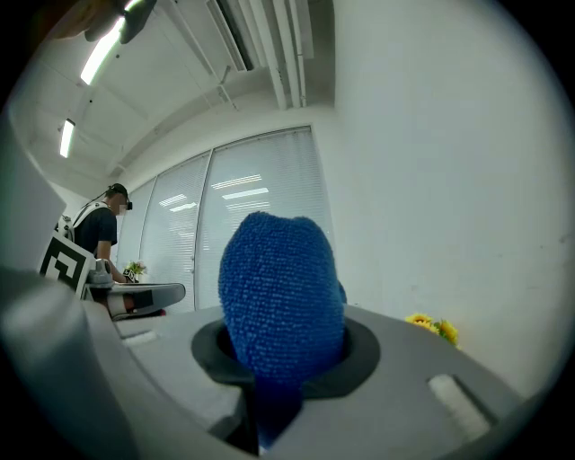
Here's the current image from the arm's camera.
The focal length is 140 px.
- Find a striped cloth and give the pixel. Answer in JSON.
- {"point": null}
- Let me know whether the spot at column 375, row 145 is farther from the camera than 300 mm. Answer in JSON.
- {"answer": true}
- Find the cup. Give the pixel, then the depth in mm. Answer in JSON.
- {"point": null, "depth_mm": null}
